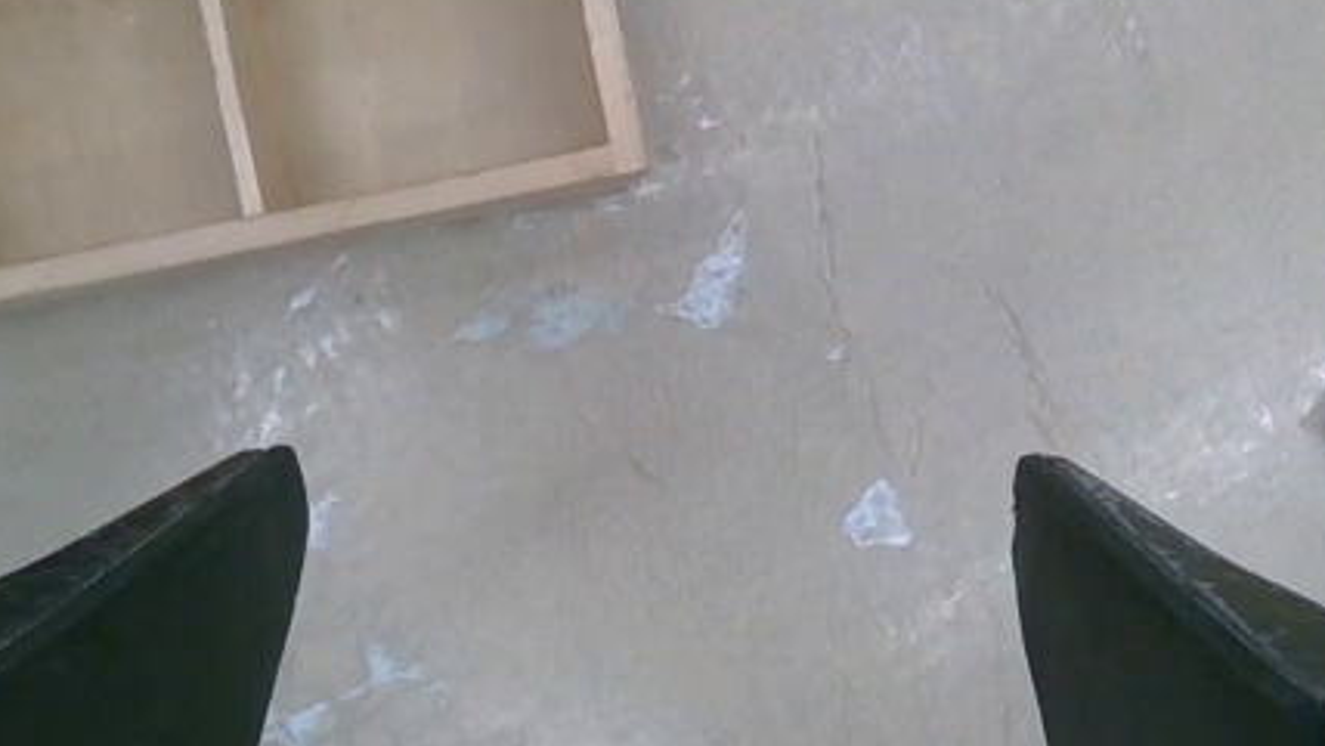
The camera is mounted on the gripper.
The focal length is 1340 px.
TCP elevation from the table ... 6.9 in
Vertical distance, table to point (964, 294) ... 0.0 in
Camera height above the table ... 12.7 in
